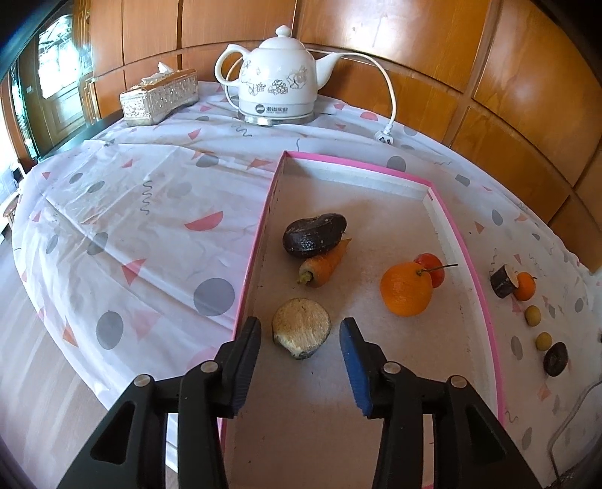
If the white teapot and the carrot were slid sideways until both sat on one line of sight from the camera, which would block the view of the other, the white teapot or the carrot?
The carrot
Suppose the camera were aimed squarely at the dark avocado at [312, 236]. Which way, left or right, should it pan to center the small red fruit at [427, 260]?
Right
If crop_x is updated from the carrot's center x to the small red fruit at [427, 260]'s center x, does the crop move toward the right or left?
Right
